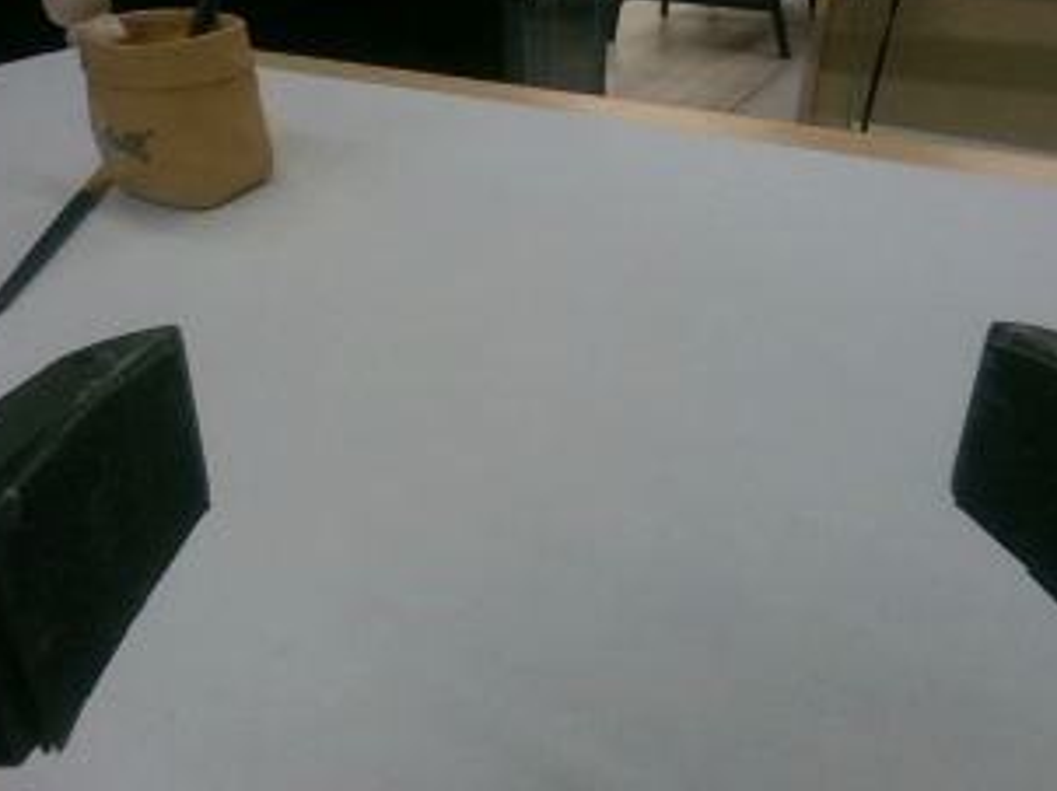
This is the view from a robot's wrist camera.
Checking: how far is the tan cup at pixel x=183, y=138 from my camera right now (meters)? 0.347
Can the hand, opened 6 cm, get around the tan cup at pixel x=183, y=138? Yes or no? no
